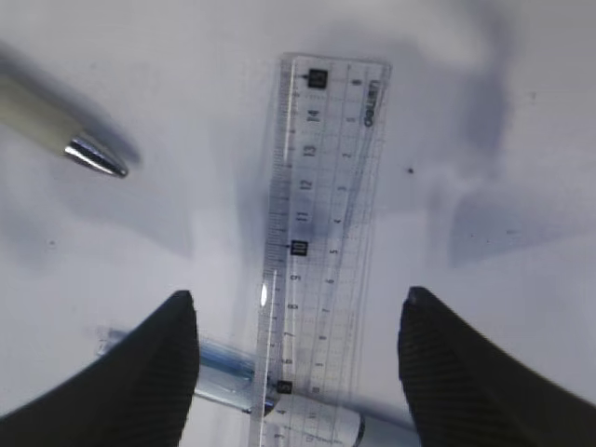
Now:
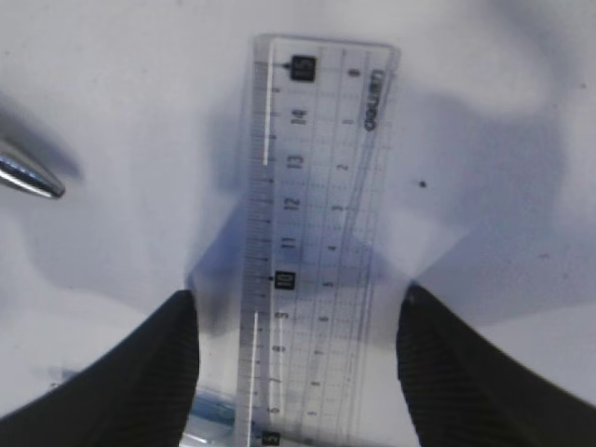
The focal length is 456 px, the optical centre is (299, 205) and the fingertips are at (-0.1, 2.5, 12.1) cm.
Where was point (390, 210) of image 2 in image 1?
[384, 191]
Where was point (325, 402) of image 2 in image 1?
[330, 354]
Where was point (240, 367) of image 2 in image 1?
[260, 321]
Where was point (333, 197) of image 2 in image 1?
[339, 180]
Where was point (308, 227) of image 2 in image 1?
[319, 204]
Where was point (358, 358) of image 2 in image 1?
[359, 314]
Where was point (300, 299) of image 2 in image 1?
[311, 264]
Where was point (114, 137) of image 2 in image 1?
[169, 131]
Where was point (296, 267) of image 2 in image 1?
[308, 237]
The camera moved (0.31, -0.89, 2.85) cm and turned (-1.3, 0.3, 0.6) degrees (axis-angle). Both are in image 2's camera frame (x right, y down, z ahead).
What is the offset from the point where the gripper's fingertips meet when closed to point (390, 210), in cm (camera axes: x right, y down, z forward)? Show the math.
Same point in image 1: (384, 191)
Lens distortion: small
With the camera's turn undone = (384, 191) rotated by (1.3, -0.3, -0.6) degrees = (381, 180)
Disparity in y = 180 - 210 = -30 px
Pixels from centre = 180 - 205 = -25 px
Depth = (focal length * move down - pixels from centre * move ahead) / disparity = (456 * (-0.89) - (-25) * 2.85) / (-30) = (-405.84 - (-71.25)) / (-30) = -334.59 / (-30) = 11.2 cm
Right of the camera = (x - centre x) * depth / focal length = (390 - 299) * 11.2 / 456 = 2.2 cm
Down from the camera = (y - centre y) * depth / focal length = (210 - 205) * 11.2 / 456 = 0.1 cm
From the fingertips = (right, down, depth) - fingertips = (2.2, 0.1, 11.2) - (-0.1, 2.5, 12.1) = (2.3, -2.4, -0.9) cm
Is that point where the fingertips would close? no
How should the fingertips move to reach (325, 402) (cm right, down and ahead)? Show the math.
Same point in image 1: (330, 354)
Lens distortion: small
With the camera's turn undone = (330, 354) rotated by (1.3, -0.3, -0.6) degrees = (329, 342)
Disparity in y = 342 - 402 = -60 px
Pixels from centre = 342 - 205 = 137 px
Depth = (focal length * move down - pixels from centre * move ahead) / disparity = (456 * (-0.89) - 137 * 2.85) / (-60) = (-405.84 - 390.45) / (-60) = -796.29 / (-60) = 13.3 cm
Right of the camera = (x - centre x) * depth / focal length = (325 - 299) * 13.3 / 456 = 0.8 cm
Down from the camera = (y - centre y) * depth / focal length = (402 - 205) * 13.3 / 456 = 5.7 cm
From the fingertips = (right, down, depth) - fingertips = (0.8, 5.7, 13.3) - (-0.1, 2.5, 12.1) = (0.9, 3.2, 1.2) cm
Is that point where the fingertips would close? no
